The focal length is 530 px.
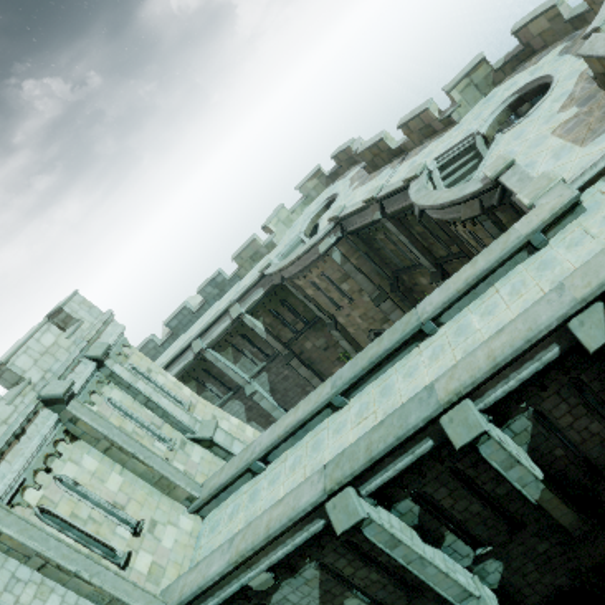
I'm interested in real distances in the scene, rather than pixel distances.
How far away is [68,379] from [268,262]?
17.1m

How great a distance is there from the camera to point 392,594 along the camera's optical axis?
13345mm

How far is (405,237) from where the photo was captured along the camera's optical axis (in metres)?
25.2

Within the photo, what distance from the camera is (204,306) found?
3796 centimetres

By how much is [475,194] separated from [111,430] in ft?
42.5

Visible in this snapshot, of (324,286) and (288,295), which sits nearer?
(324,286)

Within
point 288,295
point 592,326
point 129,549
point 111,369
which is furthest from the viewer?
point 288,295

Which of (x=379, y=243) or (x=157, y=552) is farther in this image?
(x=379, y=243)

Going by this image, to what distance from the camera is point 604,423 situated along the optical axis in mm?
10741

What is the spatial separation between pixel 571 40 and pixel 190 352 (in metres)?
27.4

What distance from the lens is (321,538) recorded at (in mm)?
12567

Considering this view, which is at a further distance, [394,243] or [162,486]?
[394,243]

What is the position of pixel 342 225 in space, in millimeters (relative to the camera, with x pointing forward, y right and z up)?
(27922, 2263, 4142)

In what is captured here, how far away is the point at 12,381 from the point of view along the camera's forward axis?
15285 millimetres

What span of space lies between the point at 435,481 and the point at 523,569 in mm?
3594

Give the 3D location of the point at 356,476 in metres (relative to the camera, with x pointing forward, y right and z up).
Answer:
(11.29, 1.18, -3.63)

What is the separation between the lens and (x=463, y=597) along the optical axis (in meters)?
12.6

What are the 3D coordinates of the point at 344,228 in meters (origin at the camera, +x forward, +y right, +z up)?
(27.94, 2.35, 3.97)

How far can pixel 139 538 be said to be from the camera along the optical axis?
14.8m

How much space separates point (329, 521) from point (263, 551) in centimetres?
177

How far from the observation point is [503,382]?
10.2 metres

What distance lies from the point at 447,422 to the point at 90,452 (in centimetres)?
1017

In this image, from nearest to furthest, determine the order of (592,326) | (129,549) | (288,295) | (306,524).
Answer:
(592,326)
(306,524)
(129,549)
(288,295)
